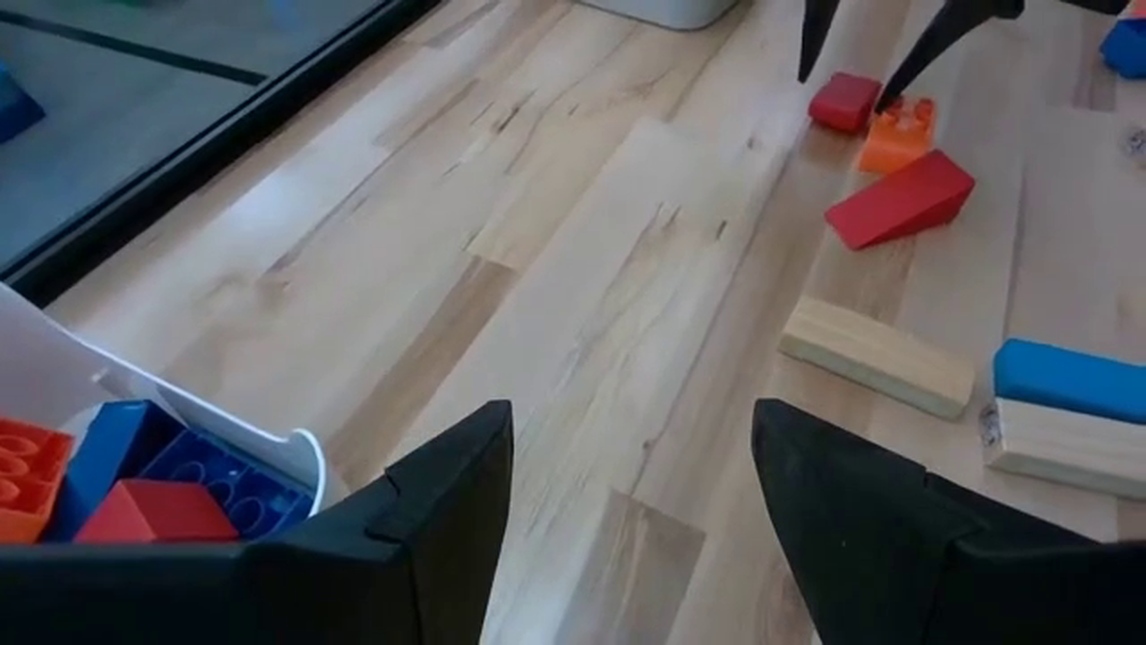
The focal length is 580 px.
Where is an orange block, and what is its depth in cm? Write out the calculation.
Position in the image: (901, 135)
Opposite edges: (869, 136), (932, 136)
Span in the image = 932 - 869 = 63 px
Actual span: about 3.3 cm
Distance from the camera = focal length * actual span / span in the image = 580 * 3.3 / 63 = 30.4 cm
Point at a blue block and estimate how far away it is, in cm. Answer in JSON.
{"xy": [1051, 377], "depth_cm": 22.8}
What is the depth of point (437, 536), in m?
0.067
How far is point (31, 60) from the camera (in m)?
2.258
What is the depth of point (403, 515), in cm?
6.4
